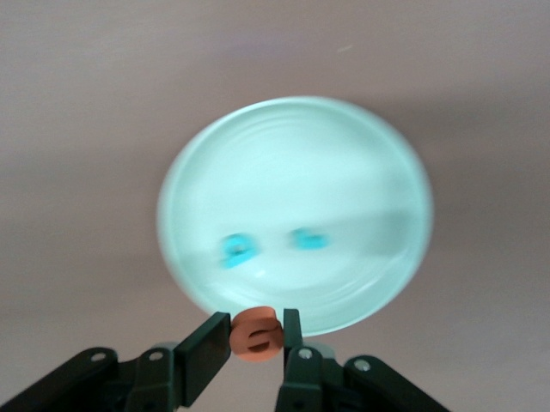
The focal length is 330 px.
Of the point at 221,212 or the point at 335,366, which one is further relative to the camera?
the point at 221,212

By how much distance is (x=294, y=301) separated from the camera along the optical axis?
0.296 meters

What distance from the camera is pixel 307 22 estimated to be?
0.719 ft

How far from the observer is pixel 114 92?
0.784ft

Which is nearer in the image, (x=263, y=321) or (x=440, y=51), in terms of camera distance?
(x=263, y=321)

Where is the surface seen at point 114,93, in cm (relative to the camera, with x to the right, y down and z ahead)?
(-11.8, -8.3, 23.9)

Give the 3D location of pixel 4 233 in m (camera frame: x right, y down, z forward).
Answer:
(-0.237, 0.022, 0.287)

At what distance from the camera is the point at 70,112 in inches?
9.65

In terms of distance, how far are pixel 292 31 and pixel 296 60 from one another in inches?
0.72

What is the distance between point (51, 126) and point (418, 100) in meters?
0.273

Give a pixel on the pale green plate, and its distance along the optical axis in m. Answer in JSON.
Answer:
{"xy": [345, 154], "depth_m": 0.248}

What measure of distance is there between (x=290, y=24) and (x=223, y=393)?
359 millimetres

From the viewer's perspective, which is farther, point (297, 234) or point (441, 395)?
point (441, 395)

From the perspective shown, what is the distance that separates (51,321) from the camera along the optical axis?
32.4 centimetres

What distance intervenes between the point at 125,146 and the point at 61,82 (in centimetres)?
6.0

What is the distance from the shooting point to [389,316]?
1.022ft

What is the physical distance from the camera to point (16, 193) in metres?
0.272

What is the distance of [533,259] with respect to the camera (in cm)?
28.4
